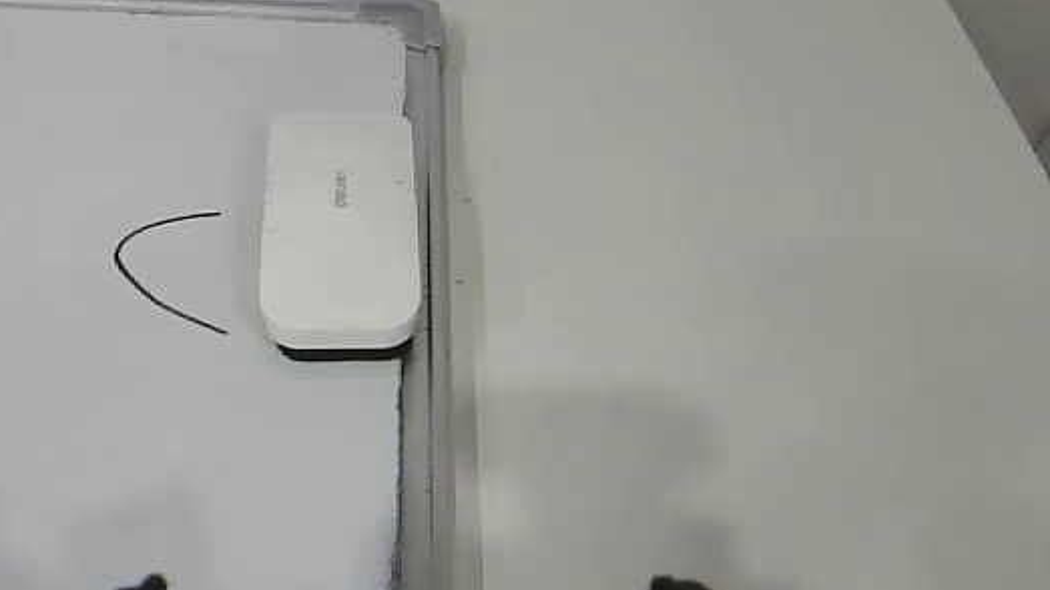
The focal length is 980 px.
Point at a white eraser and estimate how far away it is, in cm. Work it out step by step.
Pixel: (338, 237)
Endpoints: (264, 231), (416, 231)
Apparent size = 416 - 264 = 152 px
Physical size ≈ 5.9 cm
Depth = focal length · physical size / apparent size = 980 · 5.9 / 152 = 38.0 cm
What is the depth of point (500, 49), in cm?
52.4
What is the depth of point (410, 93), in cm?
48.8
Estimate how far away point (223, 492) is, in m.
0.35
